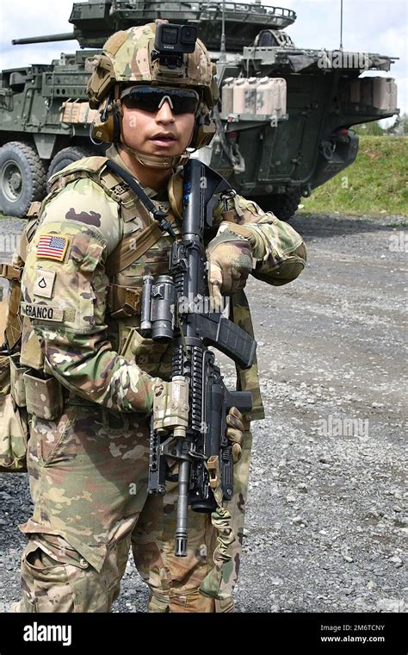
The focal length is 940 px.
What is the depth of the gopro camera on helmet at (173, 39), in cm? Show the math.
Edge pixels: (154, 39), (197, 39)
Physical size ~ 11.3 cm
Size in pixels = 197 - 154 = 43 px
Depth = focal length * physical size / size in pixels = 940 * 11.3 / 43 = 247.0 cm
